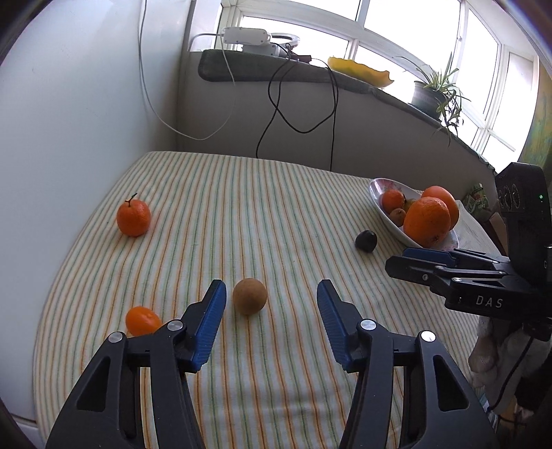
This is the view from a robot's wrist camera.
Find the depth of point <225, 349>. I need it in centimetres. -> About 12.6 centimetres from the camera.
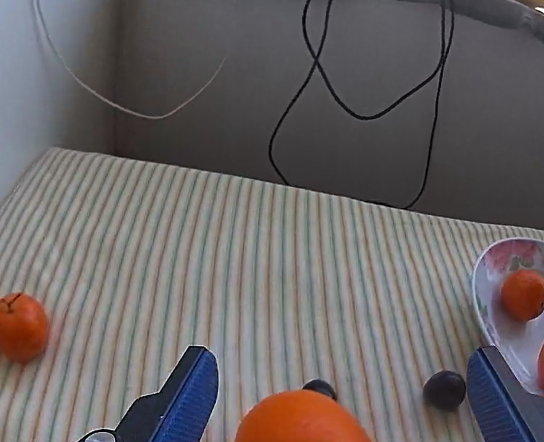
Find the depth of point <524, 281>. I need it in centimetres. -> About 28.0 centimetres from the camera.
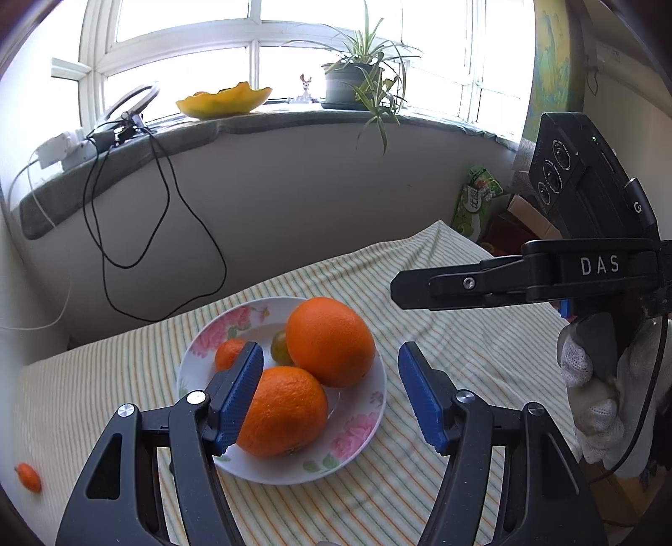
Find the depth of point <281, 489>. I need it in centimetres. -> About 14.7 centimetres from the camera.
